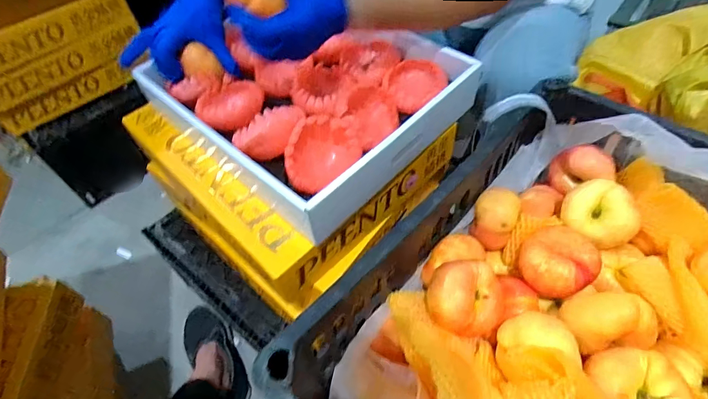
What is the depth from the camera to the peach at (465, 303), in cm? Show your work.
Edges: (425, 299), (504, 299)
Real size across the view ≈ 8.2 cm
Apparent size = 504 - 425 = 79 px
Focal length ≈ 390 px
Distance from the camera = focal length * real size / apparent size = 390 * 8.2 / 79 = 40.5 cm
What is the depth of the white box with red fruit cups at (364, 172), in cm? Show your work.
Edges: (133, 79), (480, 79)
Real size across the view ≈ 48.4 cm
Apparent size = 480 - 133 = 347 px
Distance from the camera = focal length * real size / apparent size = 390 * 48.4 / 347 = 54.4 cm
